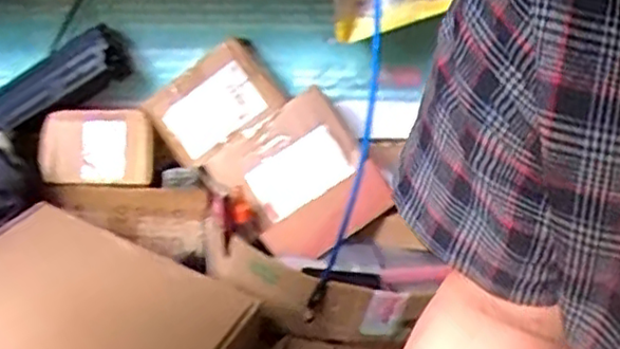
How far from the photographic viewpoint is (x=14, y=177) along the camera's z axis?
0.92m

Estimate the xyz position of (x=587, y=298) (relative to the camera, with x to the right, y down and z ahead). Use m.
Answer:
(0.120, 0.054, 0.308)

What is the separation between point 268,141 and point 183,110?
0.12m

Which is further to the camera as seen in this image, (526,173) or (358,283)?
(358,283)

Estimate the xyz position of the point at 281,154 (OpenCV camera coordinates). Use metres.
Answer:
(-0.039, -0.026, 0.965)

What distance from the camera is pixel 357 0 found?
35.46 inches

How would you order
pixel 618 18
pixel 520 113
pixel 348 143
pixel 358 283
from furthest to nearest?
pixel 348 143 → pixel 358 283 → pixel 520 113 → pixel 618 18

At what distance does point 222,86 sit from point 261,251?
0.23m

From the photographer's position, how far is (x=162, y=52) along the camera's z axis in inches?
40.16

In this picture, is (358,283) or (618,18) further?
(358,283)

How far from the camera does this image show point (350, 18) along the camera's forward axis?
90.2 centimetres

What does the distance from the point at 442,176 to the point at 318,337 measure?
573 millimetres

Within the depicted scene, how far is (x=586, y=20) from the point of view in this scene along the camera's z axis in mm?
273

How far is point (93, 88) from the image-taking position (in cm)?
98.2

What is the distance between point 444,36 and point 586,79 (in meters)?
0.11

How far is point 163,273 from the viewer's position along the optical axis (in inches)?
35.29

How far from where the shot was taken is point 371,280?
856 mm

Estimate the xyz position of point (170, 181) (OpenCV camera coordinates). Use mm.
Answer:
(-188, 9, 962)

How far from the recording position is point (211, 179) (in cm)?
97.9

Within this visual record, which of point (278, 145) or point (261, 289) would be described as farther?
point (278, 145)

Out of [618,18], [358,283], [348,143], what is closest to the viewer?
[618,18]

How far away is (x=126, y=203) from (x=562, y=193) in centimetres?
74.9

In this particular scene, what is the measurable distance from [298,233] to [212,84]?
23.3cm
